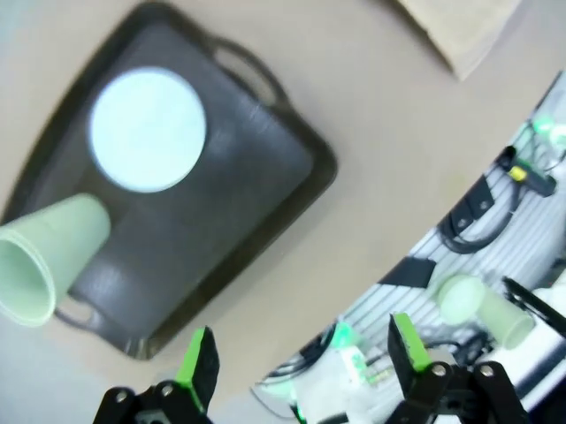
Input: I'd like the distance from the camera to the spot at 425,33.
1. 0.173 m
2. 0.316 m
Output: 2.
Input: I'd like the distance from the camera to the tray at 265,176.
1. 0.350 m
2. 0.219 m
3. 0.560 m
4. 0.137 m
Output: 1.
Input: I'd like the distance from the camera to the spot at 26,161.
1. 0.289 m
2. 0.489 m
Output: 1.
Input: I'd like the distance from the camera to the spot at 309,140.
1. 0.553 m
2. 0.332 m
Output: 2.
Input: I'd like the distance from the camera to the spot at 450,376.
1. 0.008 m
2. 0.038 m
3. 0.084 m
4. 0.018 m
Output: 3.
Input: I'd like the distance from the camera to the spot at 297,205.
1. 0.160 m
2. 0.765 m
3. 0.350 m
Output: 3.
